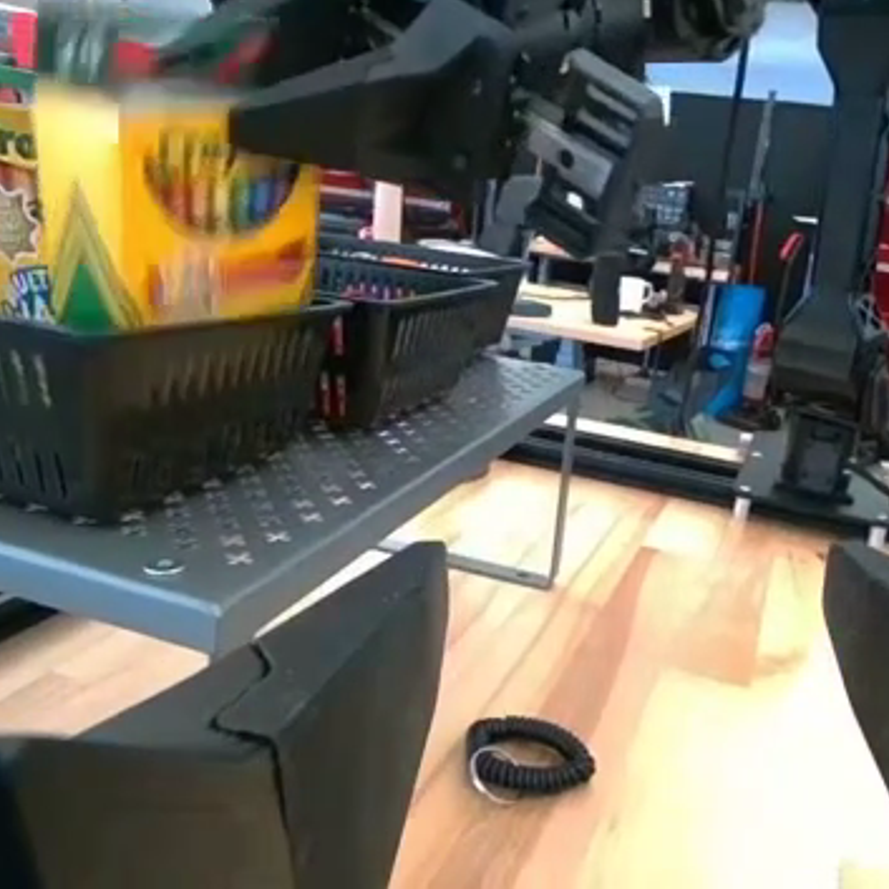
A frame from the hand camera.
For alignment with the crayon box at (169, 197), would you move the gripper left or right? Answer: left
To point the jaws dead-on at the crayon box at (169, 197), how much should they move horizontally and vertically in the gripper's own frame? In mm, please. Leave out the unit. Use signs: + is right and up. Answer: -114, 43
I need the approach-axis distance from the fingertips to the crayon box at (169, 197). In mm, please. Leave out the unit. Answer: 123
